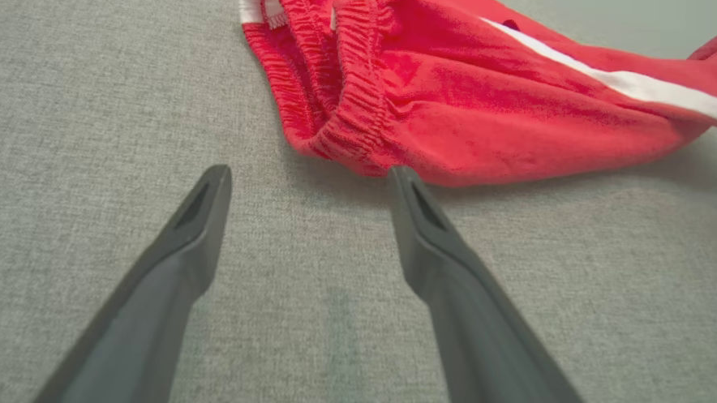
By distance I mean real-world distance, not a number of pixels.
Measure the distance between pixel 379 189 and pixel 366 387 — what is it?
2.93 inches

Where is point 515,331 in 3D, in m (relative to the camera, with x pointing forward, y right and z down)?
(0.069, 0.025, 0.020)

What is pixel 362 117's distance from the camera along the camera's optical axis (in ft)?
0.465

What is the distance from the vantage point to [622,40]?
378 mm

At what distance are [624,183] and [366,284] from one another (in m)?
0.162

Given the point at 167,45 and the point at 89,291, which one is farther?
the point at 167,45

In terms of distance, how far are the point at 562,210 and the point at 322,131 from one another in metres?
0.125

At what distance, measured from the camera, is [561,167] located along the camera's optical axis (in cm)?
18.5

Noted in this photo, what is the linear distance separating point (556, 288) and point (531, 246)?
0.061 feet

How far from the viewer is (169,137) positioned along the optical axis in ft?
0.485

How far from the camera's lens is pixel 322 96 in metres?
0.166

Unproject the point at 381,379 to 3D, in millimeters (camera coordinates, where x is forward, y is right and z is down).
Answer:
(135, 7, 56)

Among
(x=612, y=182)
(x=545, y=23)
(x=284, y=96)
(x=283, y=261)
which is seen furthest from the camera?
(x=545, y=23)

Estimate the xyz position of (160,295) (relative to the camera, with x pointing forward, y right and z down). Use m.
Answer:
(0.066, -0.034, 0.016)

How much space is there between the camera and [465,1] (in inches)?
10.39

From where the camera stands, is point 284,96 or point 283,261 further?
point 284,96

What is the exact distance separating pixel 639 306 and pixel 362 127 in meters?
0.143

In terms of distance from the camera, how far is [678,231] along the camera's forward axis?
8.70 inches

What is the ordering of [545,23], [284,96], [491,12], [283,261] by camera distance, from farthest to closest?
1. [545,23]
2. [491,12]
3. [284,96]
4. [283,261]

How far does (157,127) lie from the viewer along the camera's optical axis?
0.487 feet

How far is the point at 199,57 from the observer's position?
177 millimetres

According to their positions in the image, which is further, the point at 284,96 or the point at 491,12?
the point at 491,12

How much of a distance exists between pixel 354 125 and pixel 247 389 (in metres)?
0.091
